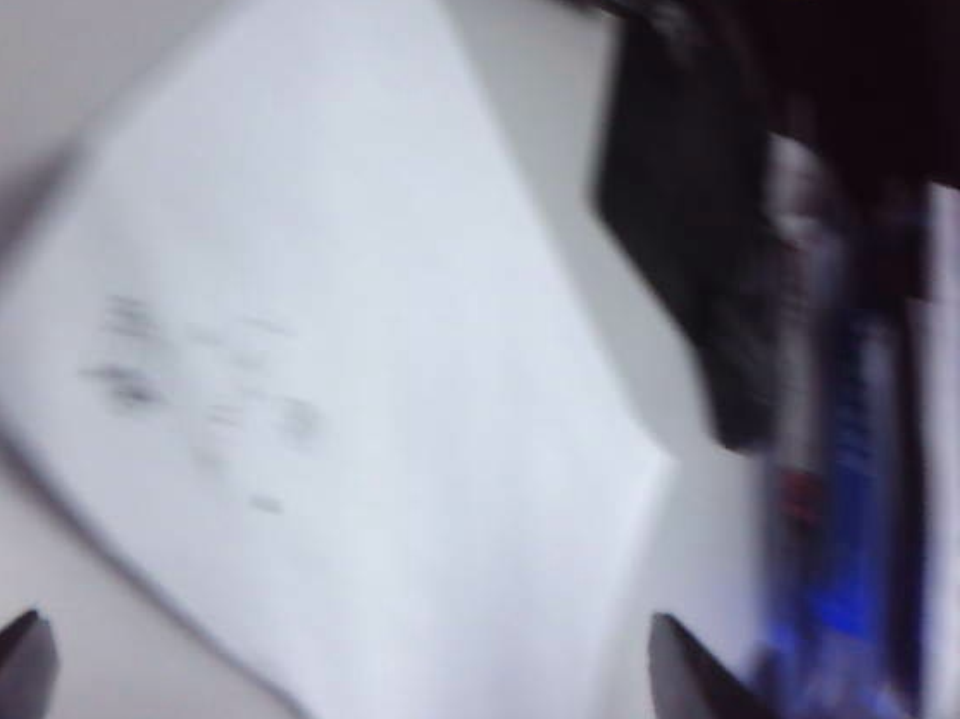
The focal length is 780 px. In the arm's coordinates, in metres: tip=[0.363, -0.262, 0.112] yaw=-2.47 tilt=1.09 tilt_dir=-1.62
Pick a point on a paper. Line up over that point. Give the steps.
Paper: at (288, 343)
Where the gripper would land: (2, 567)
Gap right in the image: about 0.066 m
Gap up in the image: about 0.052 m
Image right, in the arm's axes = (cos(yaw), sin(yaw)) = (cos(-2.47), sin(-2.47)) = (-0.783, -0.622)
Image up, in the arm's axes = (-sin(yaw), cos(yaw)) = (0.622, -0.783)
Move = gap right * image right + gap up * image up = 0.066 * (-0.783, -0.622) + 0.052 * (0.622, -0.783) = (-0.019, -0.082) m
Goal = tip + move = (0.363, -0.262) + (-0.019, -0.082) = (0.344, -0.344) m
Distance to move = sqrt((-0.019)^2 + (-0.082)^2) = 0.084 m
Lined up before moving (within 0.02 m)? 0.084 >= 0.02, so no
